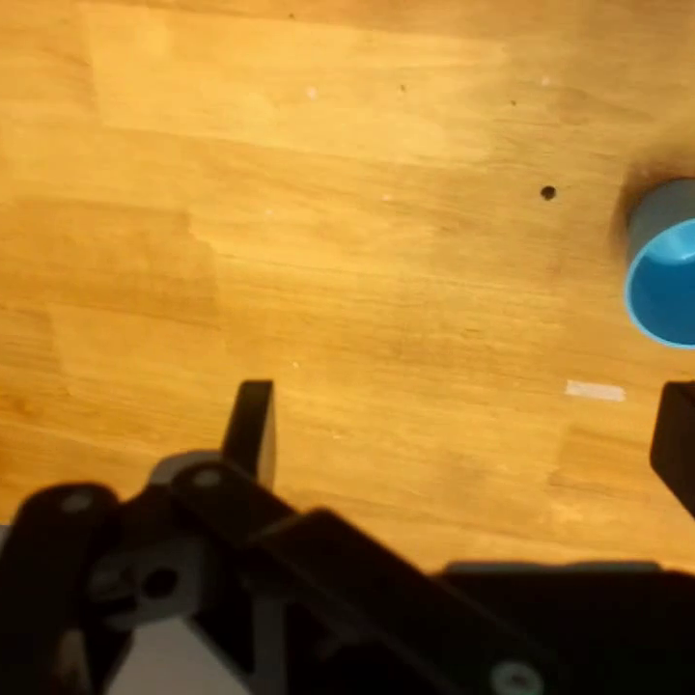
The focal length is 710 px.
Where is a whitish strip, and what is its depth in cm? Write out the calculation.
Position in the image: (584, 389)
Edge pixels: (566, 387), (624, 394)
Apparent span = √((624 - 566)² + (394 - 387)²) = 58 px
Real span ≈ 4.1 cm
Depth = focal length · real span / apparent span = 710 · 4.1 / 58 = 50.2 cm
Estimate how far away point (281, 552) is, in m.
0.089
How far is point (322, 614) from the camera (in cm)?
8.4
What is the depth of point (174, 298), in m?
0.565
